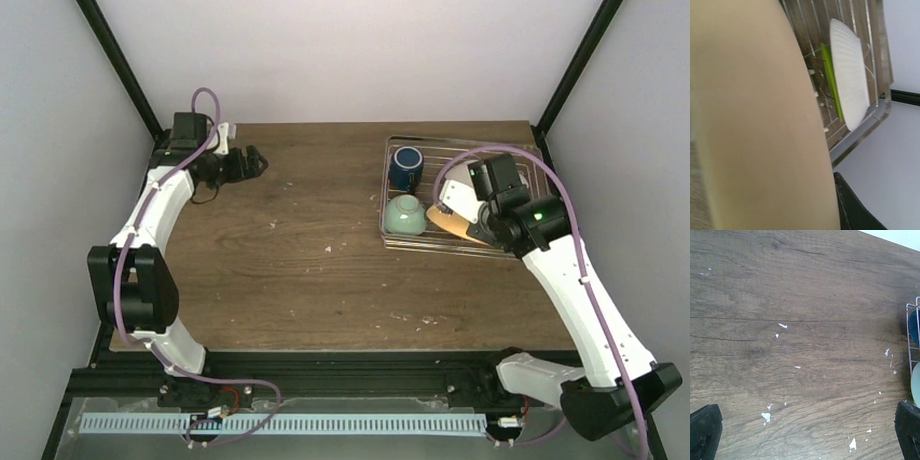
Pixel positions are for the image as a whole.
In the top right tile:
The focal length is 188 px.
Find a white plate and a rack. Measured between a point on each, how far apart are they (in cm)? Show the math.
White plate: at (849, 72), depth: about 27.4 cm
Rack: at (864, 136), depth: about 40.6 cm
Gap in the image plane: about 12.4 cm
Depth gap = 40.6 - 27.4 = 13.2 cm
Total distance = sqrt(gap in the image plane^2 + depth gap^2) = sqrt(12.4^2 + 13.2^2) = 18.1 cm
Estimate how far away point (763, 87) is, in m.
0.078
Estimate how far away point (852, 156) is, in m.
0.534
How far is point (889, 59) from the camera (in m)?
0.600
